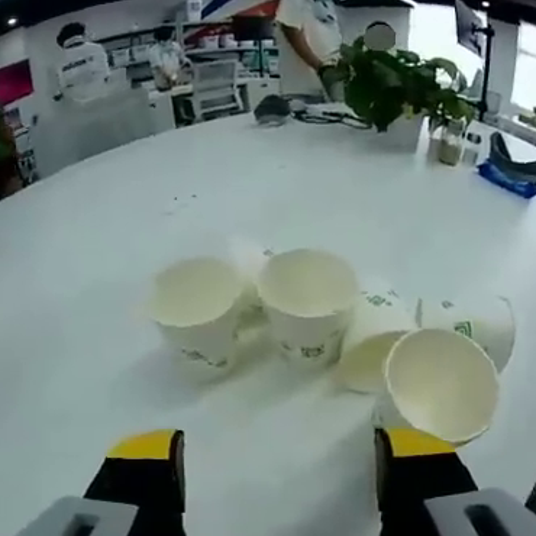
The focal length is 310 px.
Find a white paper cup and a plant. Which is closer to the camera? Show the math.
White paper cup: at (193, 304), depth ≈ 20.3 cm
Plant: at (390, 86), depth ≈ 54.8 cm
Compare the depths: 20.3 < 54.8
Closer: white paper cup
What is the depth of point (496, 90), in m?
2.934
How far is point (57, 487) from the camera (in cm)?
16.4
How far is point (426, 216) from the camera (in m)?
0.444
